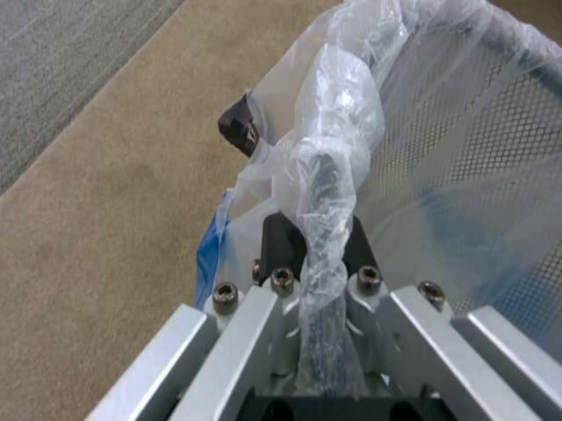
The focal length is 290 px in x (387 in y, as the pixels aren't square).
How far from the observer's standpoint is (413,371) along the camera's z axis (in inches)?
3.04

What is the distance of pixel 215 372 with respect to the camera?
6.7cm

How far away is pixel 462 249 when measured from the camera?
0.220 m

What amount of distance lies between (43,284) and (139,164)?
19.9 cm

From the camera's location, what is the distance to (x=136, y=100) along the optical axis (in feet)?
1.912

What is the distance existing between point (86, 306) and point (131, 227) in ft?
0.350

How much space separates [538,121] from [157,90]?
618 millimetres

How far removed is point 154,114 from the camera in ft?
1.875

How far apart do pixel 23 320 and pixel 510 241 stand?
1.817 feet

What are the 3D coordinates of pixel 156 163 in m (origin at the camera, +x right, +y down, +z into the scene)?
(-0.232, -0.067, 0.521)

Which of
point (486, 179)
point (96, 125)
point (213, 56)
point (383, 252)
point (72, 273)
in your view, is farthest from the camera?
point (213, 56)

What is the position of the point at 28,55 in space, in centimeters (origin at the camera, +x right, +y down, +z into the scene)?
(-55.8, -25.8, 62.0)

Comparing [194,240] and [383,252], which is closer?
[383,252]

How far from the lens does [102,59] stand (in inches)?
24.98

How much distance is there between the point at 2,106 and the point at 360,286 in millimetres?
748

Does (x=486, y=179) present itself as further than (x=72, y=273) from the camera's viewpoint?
No

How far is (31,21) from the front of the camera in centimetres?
66.7

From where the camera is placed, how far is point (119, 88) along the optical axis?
23.35 inches

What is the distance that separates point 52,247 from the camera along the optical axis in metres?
0.435

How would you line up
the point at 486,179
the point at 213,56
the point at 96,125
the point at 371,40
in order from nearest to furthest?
the point at 371,40 < the point at 486,179 < the point at 96,125 < the point at 213,56

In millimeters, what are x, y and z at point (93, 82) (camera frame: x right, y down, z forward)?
(-404, -206, 601)

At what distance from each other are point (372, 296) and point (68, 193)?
1.802 ft

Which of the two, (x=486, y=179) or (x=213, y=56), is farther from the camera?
(x=213, y=56)
